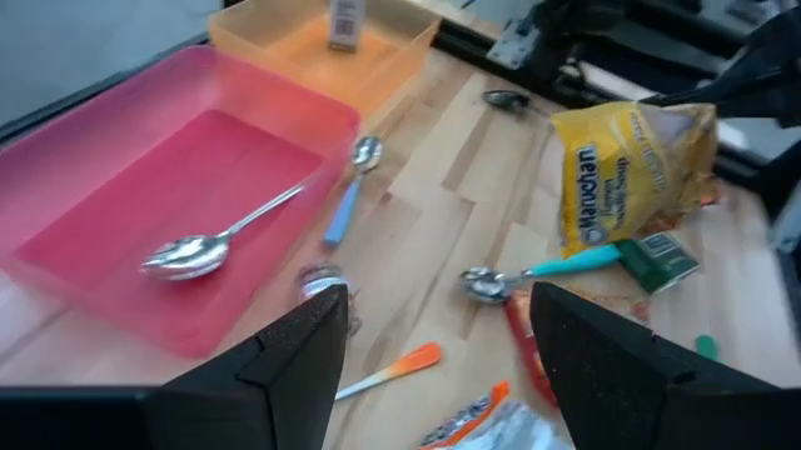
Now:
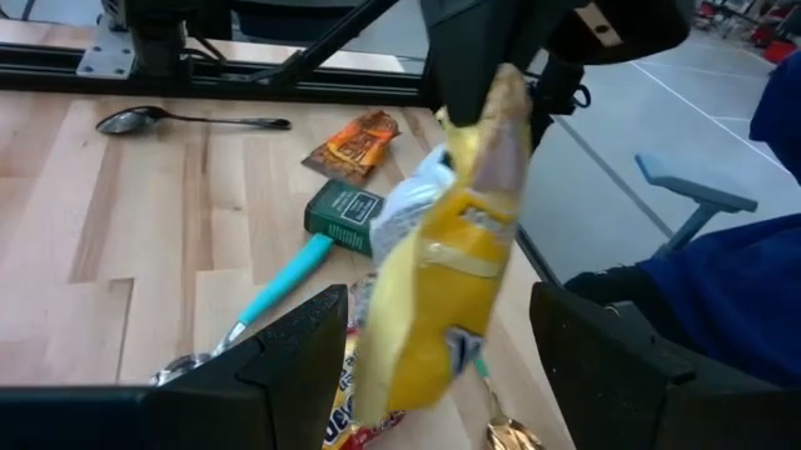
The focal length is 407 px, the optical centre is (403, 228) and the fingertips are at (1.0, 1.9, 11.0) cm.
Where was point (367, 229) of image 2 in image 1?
[659, 264]
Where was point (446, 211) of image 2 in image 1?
out of view
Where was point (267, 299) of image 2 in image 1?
[555, 267]
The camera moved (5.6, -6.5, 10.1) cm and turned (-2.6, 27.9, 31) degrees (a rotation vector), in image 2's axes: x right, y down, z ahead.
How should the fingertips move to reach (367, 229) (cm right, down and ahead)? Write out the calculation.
Match in image 1: (659, 264)
Lens distortion: small
With the camera's turn undone = (659, 264) rotated by (2.6, -27.9, -31) degrees = (422, 173)
Disparity in y = 173 − 229 = -56 px
Pixels from centre = 173 − 228 = -55 px
Depth = (focal length × move down − pixels from centre × move ahead) / disparity = (407 × (-6.5) − (-55) × 10.1) / (-56) = (-2645.5 − (-555.5)) / (-56) = -2090 / (-56) = 37.3 cm
Right of the camera = (x − centre x) × depth / focal length = (367 − 403) × 37.3 / 407 = -3.3 cm
Down from the camera = (y − centre y) × depth / focal length = (229 − 228) × 37.3 / 407 = 0.1 cm
Offset = (right, down, depth) − fingertips = (-3.3, 0.1, 37.3) − (1.0, 1.9, 11.0) = (-4.3, -1.8, 26.3) cm
If I closed now, would that point be between the fingertips? no
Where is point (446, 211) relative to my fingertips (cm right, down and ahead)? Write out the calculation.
Match in image 1: out of view, so can't triangulate
Depth ≈ 10.3 cm
Right of the camera = (x − centre x) × depth / focal length = (446 − 403) × 10.3 / 407 = 1.1 cm
Down from the camera = (y − centre y) × depth / focal length = (211 − 228) × 10.3 / 407 = -0.4 cm
Offset = (right, down, depth) − fingertips = (1.1, -0.4, 10.3) − (1.0, 1.9, 11.0) = (0.1, -2.3, -0.7) cm
If I closed now, would that point be between the fingertips? no
